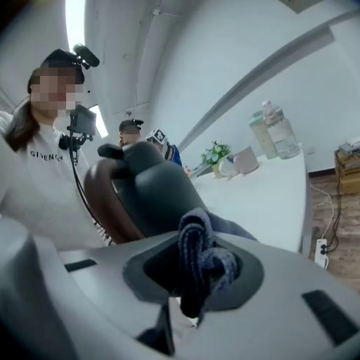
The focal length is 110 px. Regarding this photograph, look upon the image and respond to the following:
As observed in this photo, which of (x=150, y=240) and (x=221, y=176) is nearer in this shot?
(x=150, y=240)

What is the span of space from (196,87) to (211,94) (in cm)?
33.4

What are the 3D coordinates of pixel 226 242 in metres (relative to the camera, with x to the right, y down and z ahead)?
(0.036, 0.051, 0.073)

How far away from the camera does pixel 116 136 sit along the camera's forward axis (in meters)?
3.510

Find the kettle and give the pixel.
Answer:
[154, 191]

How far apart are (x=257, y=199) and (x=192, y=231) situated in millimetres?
200

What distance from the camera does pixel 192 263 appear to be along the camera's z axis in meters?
0.075

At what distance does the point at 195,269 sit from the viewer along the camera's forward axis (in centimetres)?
7.5

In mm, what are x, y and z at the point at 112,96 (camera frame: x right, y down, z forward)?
(-1696, -1974, 1980)

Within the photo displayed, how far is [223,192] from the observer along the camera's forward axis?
0.353 m

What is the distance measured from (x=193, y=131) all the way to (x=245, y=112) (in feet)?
3.949

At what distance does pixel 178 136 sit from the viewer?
2513mm

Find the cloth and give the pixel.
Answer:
(201, 260)

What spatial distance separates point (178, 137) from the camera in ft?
8.314

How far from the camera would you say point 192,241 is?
0.077 m

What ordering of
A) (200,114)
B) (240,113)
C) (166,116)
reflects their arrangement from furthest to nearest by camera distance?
1. (166,116)
2. (200,114)
3. (240,113)

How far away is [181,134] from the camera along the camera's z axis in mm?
2398

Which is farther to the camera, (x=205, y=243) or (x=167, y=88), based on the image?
(x=167, y=88)

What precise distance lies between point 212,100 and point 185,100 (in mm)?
636
